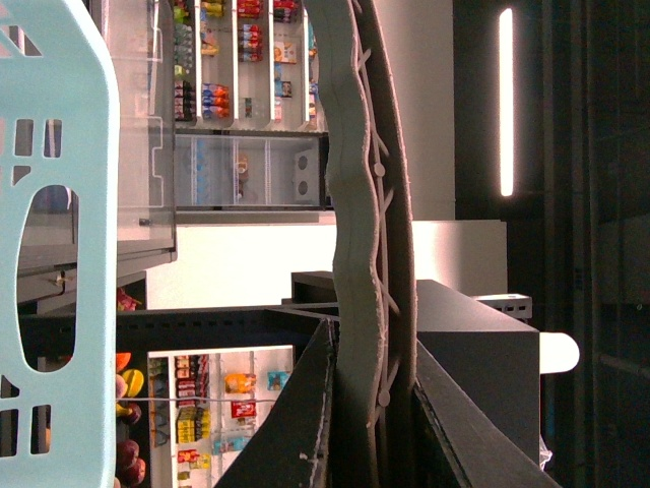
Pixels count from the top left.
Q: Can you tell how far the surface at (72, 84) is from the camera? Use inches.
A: I'd say 9.4 in.
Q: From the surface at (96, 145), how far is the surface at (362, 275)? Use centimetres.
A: Somewhere around 23.0 cm.
